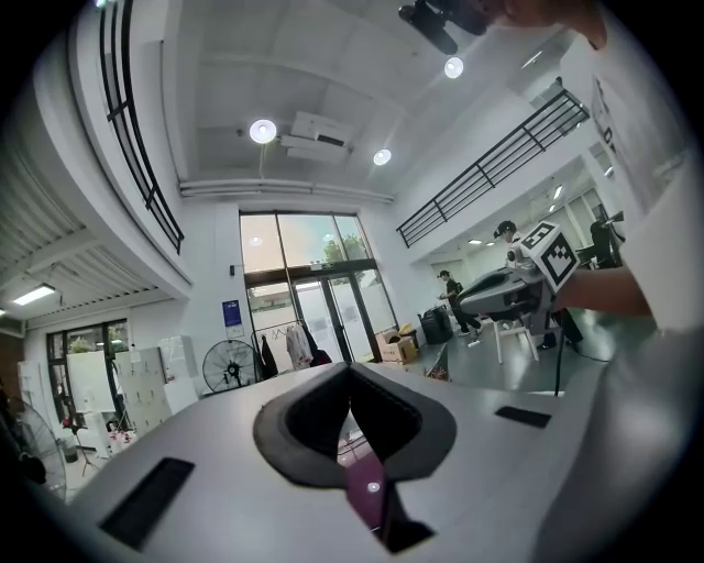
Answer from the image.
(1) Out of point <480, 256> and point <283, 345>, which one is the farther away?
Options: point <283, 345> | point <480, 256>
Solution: point <480, 256>
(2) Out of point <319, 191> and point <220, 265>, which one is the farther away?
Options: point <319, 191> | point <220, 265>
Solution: point <319, 191>
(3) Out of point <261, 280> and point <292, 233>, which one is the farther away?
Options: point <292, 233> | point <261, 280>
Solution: point <292, 233>
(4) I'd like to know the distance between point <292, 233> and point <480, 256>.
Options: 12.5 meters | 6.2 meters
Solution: 6.2 meters
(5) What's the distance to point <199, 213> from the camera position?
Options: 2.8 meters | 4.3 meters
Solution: 2.8 meters
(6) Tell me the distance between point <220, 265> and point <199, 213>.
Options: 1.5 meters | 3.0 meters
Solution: 1.5 meters
